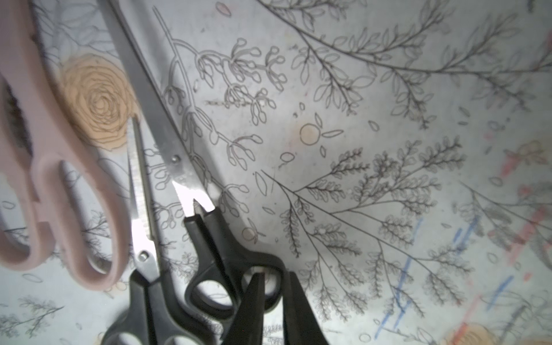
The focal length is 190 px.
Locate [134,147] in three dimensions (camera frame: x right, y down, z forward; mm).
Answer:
(-64, -11, 89)

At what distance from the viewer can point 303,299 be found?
0.075 meters

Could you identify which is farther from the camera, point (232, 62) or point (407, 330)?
point (407, 330)

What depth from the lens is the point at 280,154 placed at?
0.089 metres

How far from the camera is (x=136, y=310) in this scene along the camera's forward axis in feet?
0.335

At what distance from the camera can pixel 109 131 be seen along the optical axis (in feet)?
0.299

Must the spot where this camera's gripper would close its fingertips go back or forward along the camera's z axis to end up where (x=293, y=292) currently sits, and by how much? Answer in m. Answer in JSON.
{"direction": "back", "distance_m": 0.017}

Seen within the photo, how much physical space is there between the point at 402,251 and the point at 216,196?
3.78 inches

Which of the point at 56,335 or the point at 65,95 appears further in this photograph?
the point at 56,335

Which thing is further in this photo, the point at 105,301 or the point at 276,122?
the point at 105,301

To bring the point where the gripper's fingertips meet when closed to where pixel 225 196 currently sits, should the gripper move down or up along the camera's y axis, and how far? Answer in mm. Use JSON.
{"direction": "up", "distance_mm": 40}

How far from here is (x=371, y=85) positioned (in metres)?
0.081

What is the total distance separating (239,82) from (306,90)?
2.9cm

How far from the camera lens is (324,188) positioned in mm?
91

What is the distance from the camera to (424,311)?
103 mm

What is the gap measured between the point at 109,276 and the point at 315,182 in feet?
0.370

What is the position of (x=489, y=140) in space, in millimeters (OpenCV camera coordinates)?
(94, -13, 83)

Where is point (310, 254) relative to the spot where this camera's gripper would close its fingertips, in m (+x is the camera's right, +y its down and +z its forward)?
(0.018, -0.012, 0.004)

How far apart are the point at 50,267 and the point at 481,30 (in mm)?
234

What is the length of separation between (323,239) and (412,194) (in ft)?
0.150

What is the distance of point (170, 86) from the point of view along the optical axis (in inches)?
3.35

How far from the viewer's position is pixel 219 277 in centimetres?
9.7

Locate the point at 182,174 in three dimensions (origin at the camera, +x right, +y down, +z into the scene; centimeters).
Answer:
(-4.4, 0.1, 9.3)

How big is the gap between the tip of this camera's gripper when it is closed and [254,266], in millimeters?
12
